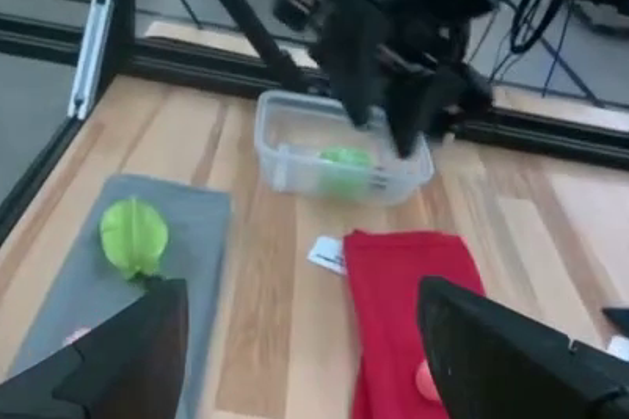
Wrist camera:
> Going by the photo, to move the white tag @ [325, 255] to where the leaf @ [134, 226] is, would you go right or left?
left
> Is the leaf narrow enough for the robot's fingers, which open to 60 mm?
yes
